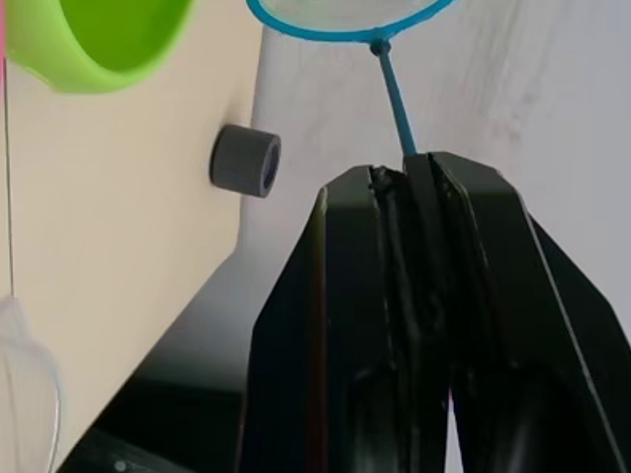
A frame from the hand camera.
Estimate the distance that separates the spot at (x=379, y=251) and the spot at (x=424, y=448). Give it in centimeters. 2.2 cm.
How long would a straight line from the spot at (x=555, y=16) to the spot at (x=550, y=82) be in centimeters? 6.8 cm.
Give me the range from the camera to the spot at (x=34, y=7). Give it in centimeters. 16.7 cm.
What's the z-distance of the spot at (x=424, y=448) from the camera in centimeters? 7.0 cm.
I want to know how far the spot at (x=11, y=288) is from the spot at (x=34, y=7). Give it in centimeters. 21.7 cm.
